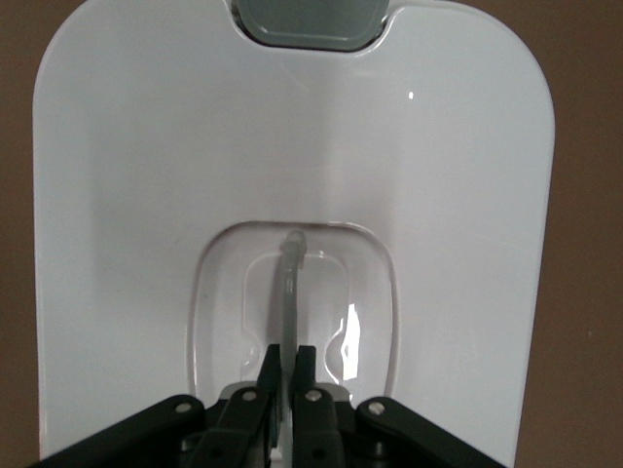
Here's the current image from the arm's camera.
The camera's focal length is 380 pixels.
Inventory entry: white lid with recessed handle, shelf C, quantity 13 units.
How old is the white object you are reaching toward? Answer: Can't tell from the photo
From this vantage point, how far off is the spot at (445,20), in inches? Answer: Somewhere near 6.4 inches.
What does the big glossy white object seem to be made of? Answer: Plastic, it seems
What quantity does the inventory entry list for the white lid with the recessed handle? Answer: The entry lists 13 units.
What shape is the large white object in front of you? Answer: A rectangle with rounded corners
